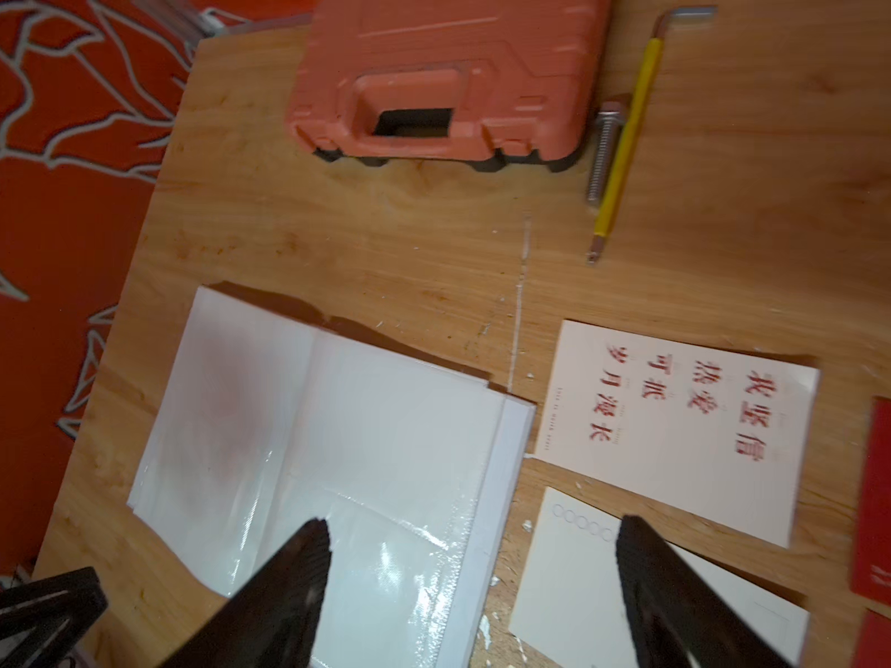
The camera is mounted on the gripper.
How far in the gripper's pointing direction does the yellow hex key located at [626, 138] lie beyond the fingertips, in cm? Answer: 23.6 centimetres
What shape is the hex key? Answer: It is a long straight rod with a short bend at one end, like a letter L.
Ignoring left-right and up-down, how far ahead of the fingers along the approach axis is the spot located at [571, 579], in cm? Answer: 8.6 centimetres
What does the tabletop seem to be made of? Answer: Wood
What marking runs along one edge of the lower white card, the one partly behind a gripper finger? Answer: A row of small circles
